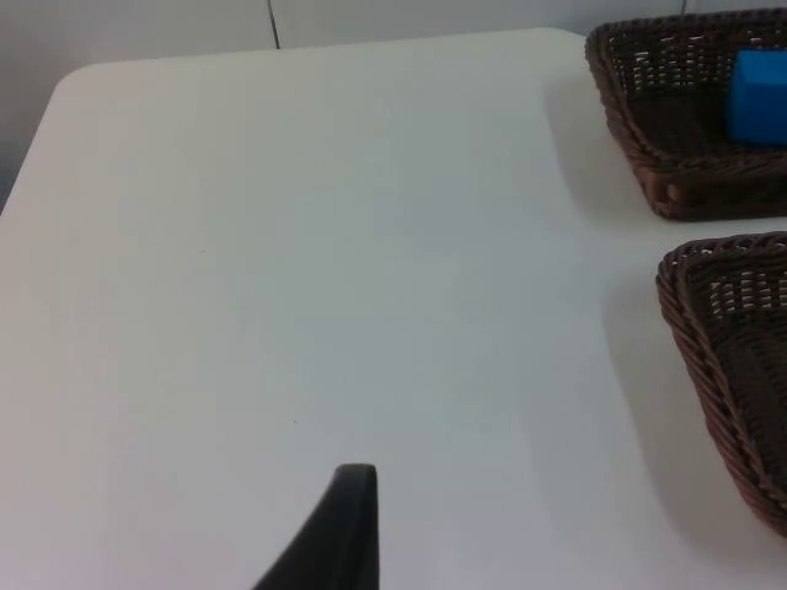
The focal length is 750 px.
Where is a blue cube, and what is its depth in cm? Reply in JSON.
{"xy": [758, 85], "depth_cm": 54.7}
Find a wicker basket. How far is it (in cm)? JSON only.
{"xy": [662, 70], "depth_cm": 62.2}
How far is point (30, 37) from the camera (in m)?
0.723
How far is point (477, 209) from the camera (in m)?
0.582
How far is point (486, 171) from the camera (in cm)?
61.1
